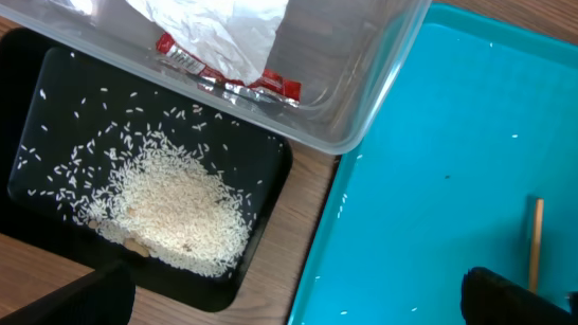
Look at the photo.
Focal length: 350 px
distance camera the spot at (157, 318)

15.0 inches

In the actual world, the spot at (157, 318) is how far from the spot at (387, 224)?

10.6 inches

Need depth of the spot at (126, 11) from the camera.

12.7 inches

Find the distance between the spot at (22, 161) and the camera.

13.8 inches

dist the spot at (205, 244) to the spot at (547, 30)?

15.5 inches

Please tell me the depth of the spot at (533, 274) as seen from the camera.

13.6 inches

I'd like the distance from the camera to the spot at (547, 30).

12.3 inches

The spot at (22, 161) is how far from the spot at (126, 11)?

7.2 inches

